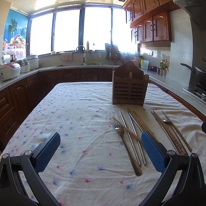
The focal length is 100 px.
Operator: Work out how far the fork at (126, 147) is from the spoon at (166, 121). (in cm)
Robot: 20.6 cm
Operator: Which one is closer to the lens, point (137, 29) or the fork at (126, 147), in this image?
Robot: The fork at (126, 147)
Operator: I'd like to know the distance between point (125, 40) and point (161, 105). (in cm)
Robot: 204.1 cm
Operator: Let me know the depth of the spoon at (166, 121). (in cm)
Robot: 30.3 cm
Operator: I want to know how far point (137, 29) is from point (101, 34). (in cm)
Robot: 80.1 cm
